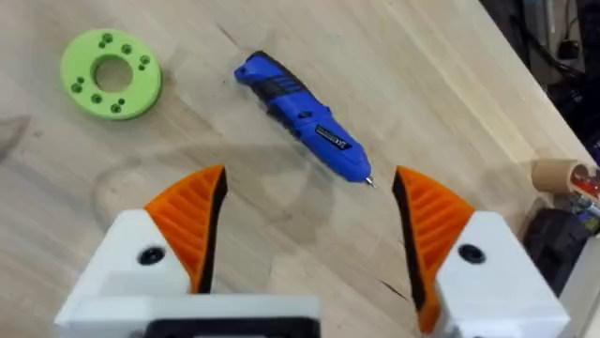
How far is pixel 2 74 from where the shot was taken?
302 millimetres

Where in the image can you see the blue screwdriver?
(305,116)
